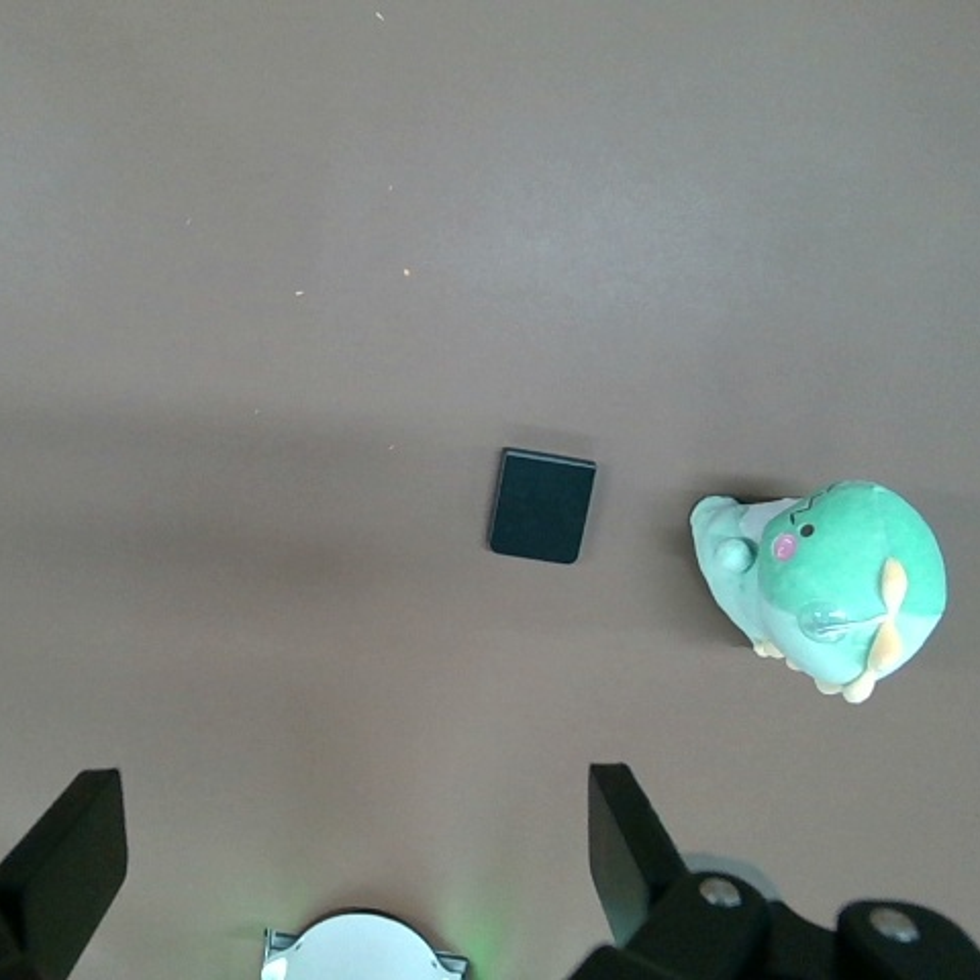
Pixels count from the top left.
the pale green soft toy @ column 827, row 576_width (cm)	15
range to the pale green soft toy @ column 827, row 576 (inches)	18
